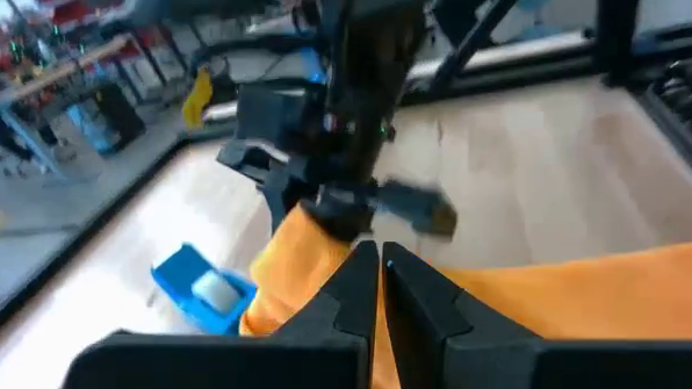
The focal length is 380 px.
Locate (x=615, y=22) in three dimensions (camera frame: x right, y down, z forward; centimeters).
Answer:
(35.9, -22.8, 49.7)

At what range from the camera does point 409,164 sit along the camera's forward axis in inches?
19.49

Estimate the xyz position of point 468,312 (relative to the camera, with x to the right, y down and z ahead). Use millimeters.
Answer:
(21, 21, 65)

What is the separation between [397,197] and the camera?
8.32 inches

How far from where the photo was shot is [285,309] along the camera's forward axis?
220 mm

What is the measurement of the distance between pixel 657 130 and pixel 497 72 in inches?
9.75

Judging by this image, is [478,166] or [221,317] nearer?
[221,317]

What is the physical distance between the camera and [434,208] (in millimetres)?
203

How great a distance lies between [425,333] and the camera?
0.217ft

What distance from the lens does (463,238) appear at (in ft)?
1.189

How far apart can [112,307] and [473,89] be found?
0.585m

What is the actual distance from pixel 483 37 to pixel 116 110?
12.075ft

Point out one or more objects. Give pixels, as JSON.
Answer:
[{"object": "cloth", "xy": [525, 307]}]

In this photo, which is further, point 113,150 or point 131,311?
point 113,150

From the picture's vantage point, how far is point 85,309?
44.1cm

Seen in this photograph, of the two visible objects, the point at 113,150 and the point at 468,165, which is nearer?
the point at 468,165

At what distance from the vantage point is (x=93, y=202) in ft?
8.757

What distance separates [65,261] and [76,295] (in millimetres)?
89
